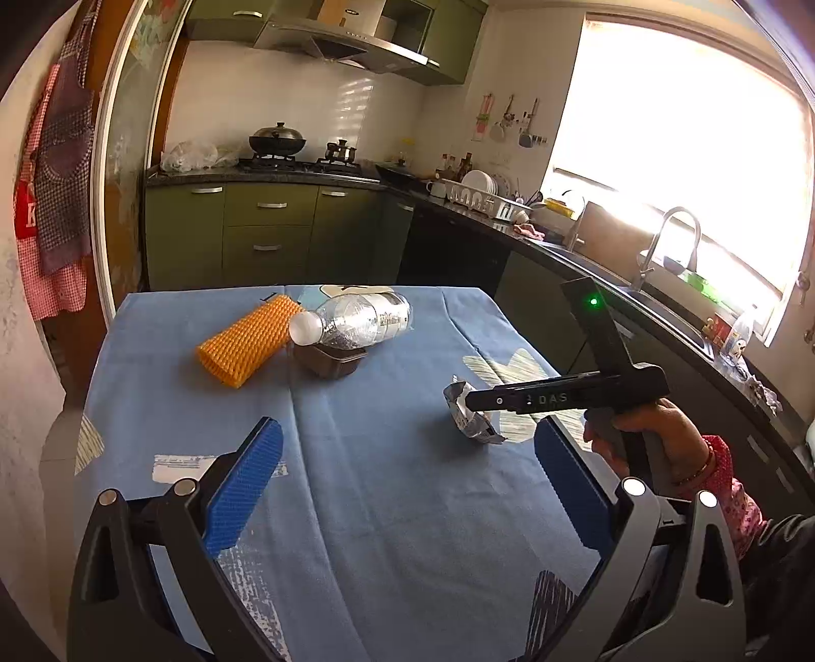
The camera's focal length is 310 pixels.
How far should the jaws open to grab the bottle at (x=349, y=320)? 60 mm
Compute the depth of the bottle at (x=349, y=320) in camera coordinates. 327 mm
